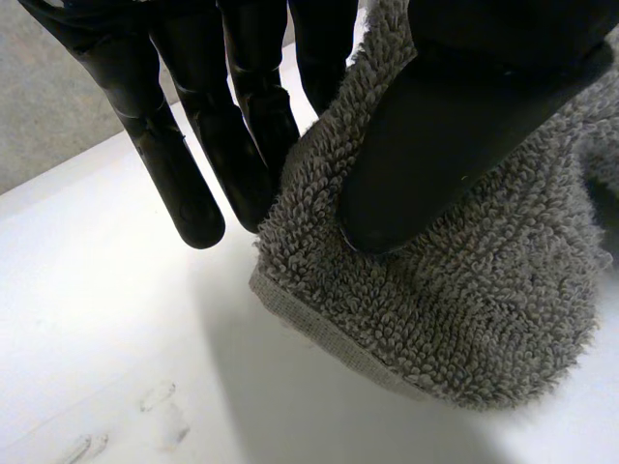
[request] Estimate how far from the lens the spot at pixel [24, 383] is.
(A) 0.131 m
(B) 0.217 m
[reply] B
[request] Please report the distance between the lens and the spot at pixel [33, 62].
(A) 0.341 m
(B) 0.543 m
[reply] B
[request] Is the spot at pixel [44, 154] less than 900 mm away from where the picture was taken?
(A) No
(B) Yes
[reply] B
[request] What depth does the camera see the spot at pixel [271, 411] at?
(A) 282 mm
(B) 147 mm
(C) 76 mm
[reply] B
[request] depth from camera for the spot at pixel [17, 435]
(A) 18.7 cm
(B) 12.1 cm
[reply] A
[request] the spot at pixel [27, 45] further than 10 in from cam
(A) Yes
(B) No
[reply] A
